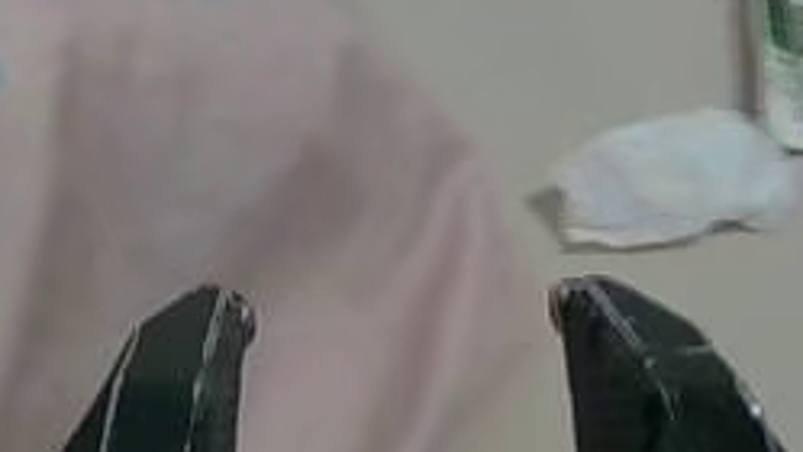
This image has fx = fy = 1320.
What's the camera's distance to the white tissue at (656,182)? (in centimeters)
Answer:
45.5
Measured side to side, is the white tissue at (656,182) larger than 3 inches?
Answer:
no
